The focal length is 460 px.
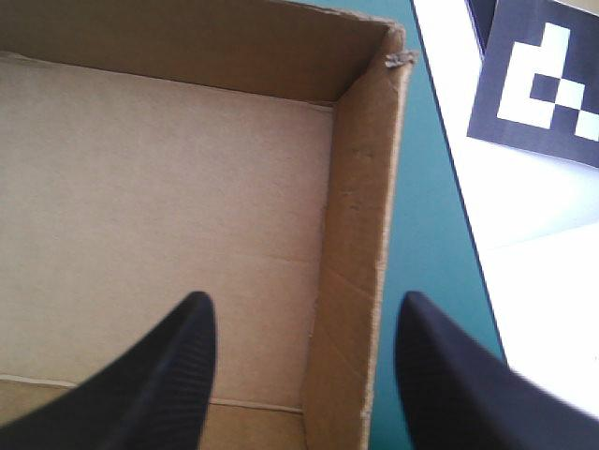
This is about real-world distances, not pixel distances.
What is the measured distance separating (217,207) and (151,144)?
0.172ft

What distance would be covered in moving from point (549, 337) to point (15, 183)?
33.9 cm

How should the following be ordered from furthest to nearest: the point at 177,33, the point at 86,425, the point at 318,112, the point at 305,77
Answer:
the point at 318,112 > the point at 305,77 > the point at 177,33 > the point at 86,425

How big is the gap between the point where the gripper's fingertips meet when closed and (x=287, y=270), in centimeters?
15.0

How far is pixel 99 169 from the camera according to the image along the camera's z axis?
26.5 centimetres

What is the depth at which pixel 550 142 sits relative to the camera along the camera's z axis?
1.006ft

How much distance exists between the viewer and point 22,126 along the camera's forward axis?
263mm

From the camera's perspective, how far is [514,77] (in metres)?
0.306

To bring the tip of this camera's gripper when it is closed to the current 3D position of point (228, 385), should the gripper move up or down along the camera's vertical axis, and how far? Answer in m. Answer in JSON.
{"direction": "down", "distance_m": 0.072}

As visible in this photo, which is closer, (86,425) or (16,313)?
(86,425)

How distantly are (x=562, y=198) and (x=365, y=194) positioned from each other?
17.7 cm

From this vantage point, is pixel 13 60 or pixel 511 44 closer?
pixel 13 60

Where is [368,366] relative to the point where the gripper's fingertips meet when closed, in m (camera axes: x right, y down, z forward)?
(0.025, 0.029, 0.052)

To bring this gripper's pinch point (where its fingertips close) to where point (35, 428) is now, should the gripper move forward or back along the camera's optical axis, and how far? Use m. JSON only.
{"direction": "back", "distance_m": 0.059}

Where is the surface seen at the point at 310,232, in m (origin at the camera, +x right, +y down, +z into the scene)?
(0.007, 0.018, 0.274)

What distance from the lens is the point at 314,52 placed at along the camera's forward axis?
0.681ft

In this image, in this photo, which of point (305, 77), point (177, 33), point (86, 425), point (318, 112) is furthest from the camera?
point (318, 112)

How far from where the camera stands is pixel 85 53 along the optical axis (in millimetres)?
245

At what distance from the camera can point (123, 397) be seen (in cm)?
7.3

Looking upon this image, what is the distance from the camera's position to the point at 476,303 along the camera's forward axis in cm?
29.1

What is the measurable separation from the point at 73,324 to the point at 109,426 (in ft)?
0.730

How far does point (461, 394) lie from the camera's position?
78mm

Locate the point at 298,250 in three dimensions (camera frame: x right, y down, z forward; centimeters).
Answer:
(0.0, 2.8, 27.3)

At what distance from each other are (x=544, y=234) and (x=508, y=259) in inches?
1.15

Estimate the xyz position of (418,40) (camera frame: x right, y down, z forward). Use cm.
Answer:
(7.6, -10.2, 29.3)

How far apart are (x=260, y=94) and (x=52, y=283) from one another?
159mm

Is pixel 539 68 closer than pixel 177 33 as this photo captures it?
No
